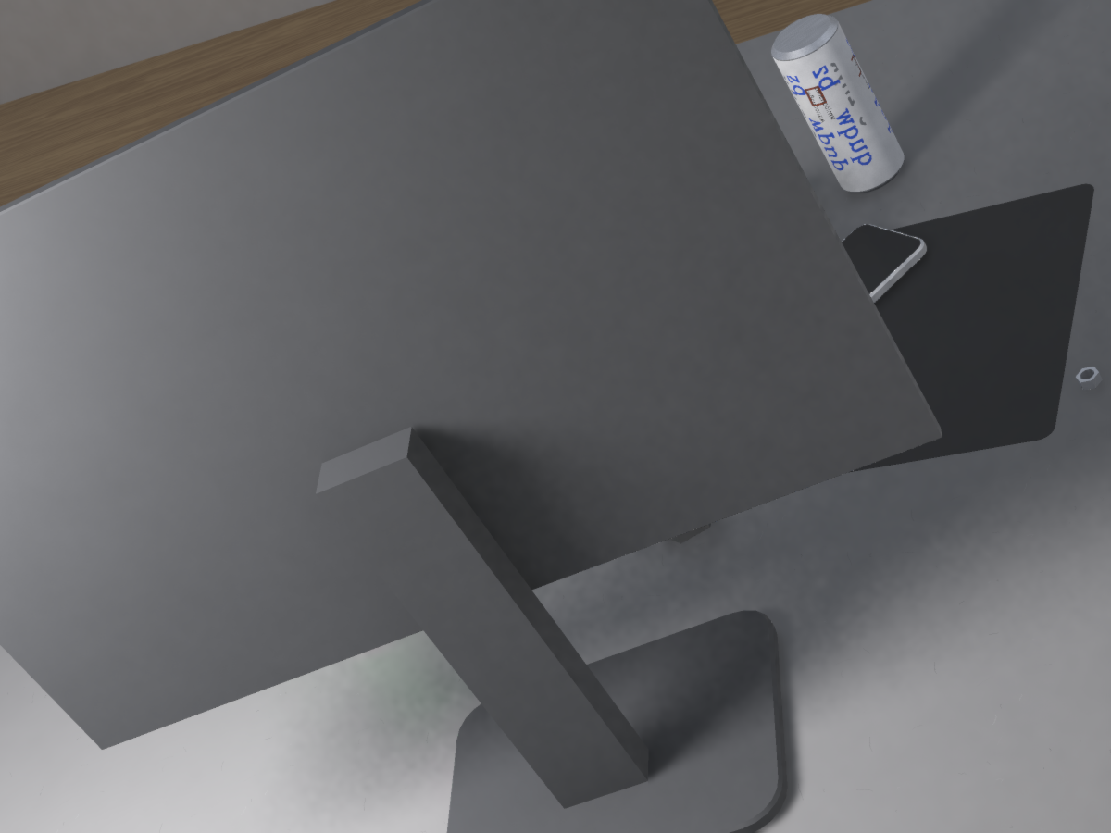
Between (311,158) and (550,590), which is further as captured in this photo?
(550,590)

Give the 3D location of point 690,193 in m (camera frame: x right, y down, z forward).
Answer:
(0.063, -0.105, 0.938)

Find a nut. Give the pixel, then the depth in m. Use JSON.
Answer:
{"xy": [1089, 378], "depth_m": 1.234}

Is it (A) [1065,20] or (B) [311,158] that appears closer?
(B) [311,158]

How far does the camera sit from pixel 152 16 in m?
4.923

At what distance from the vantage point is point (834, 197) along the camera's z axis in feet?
5.023

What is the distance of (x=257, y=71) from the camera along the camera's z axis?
4.574 meters

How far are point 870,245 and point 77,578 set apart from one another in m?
0.633

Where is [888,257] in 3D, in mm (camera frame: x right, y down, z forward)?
(237, -113, 1421)

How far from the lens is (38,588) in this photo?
111.3 cm

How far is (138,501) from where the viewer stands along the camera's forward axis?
1.071 meters

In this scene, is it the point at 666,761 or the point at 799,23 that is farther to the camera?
the point at 799,23

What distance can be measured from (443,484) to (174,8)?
4.067 metres

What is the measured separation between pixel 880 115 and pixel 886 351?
0.538 m

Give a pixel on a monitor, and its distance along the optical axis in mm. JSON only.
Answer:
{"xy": [438, 395], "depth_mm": 1018}

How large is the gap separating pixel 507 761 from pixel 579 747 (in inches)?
3.98

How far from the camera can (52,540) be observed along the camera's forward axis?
1090 mm

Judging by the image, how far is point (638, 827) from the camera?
1.129 metres

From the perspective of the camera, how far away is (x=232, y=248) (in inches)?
38.10
